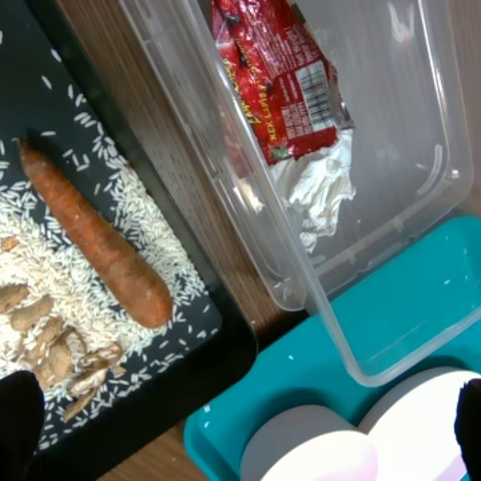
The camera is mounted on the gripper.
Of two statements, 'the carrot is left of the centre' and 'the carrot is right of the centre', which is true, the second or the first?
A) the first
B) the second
A
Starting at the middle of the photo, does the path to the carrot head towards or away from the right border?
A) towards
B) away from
B
